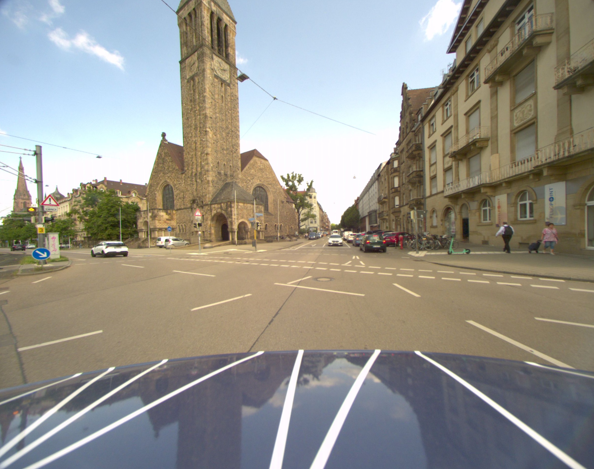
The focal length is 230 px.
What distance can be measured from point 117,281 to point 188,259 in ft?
30.3

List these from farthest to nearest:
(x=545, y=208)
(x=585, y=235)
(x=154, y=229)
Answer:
(x=154, y=229) → (x=545, y=208) → (x=585, y=235)

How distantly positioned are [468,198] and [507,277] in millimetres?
12951

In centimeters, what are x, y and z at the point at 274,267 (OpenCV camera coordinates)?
(-119, 175, 1208)

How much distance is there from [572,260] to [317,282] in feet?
41.4

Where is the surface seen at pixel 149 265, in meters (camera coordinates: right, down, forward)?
(-9.11, 1.95, 14.18)

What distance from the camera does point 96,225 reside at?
48.0 meters

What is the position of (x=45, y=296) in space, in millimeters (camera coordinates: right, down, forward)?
(-7551, 1873, 6917)

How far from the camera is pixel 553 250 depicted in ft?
36.4

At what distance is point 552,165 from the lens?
10827 mm

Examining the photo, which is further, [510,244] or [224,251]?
[224,251]

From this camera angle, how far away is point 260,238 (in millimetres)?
39358

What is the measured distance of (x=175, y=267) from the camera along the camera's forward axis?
42.8ft

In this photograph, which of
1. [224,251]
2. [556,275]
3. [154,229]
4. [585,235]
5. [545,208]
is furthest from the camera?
[154,229]

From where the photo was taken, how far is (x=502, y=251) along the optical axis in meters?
15.3

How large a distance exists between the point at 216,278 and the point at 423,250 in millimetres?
15555

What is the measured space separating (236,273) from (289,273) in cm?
250

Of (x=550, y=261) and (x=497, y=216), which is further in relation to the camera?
(x=497, y=216)

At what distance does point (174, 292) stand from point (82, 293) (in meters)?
2.96

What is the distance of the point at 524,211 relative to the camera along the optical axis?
14.3m

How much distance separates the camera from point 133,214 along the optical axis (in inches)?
1989

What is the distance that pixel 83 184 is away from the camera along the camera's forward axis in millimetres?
71254

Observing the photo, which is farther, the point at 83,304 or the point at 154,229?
the point at 154,229
